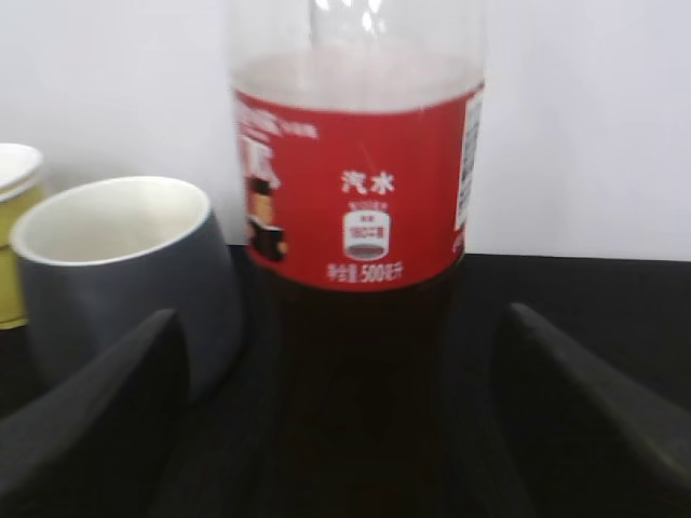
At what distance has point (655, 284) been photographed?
0.370 meters

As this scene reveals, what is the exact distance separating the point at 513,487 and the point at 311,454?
9.8cm

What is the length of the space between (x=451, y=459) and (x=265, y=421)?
10.1 cm

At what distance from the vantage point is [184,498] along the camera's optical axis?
255 millimetres

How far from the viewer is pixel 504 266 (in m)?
0.406

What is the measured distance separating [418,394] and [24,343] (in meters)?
0.269

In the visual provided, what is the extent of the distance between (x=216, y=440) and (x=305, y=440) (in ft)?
0.156

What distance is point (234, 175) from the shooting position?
432 millimetres

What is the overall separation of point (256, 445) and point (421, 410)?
0.090 m

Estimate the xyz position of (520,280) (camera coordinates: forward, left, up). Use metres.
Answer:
(0.388, -0.126, -0.030)

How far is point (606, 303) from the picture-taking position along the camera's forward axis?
35.6 cm

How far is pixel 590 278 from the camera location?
0.383 meters

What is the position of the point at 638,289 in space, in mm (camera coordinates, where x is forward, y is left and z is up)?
(367, -200, -35)

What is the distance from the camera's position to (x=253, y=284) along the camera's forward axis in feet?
1.336

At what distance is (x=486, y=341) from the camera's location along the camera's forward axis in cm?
33.4

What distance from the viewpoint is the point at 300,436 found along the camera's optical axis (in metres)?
0.281

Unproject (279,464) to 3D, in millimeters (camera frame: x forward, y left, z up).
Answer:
(267, 34, -113)

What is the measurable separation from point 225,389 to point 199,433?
3.2cm
